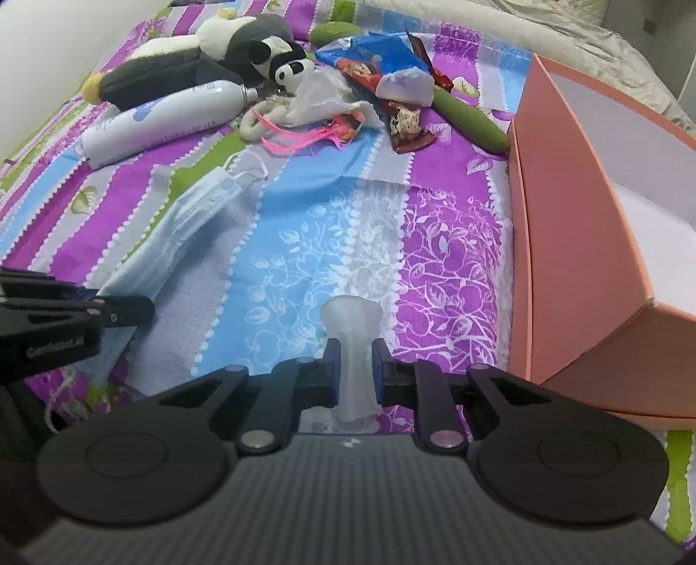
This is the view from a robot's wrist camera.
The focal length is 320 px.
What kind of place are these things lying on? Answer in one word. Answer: Bed
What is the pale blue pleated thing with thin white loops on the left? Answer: A disposable face mask
how far is the small translucent soft cup at (353, 343) from the point at (470, 117) in real life
Report lengths in cm. Answer: 30.0 cm
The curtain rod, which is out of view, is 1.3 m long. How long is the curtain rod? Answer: The curtain rod is 1.3 m long.
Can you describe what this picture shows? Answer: A black two-fingered gripper holds a translucent whitish object over a colourful striped cloth, with an open pinkish box on the right and plush toys, a white bottle, wrappers and a face mask around it.
Can you measure the open salmon-pink box at (578, 243) to the point at (276, 423) (cm)? Answer: 14.4 cm
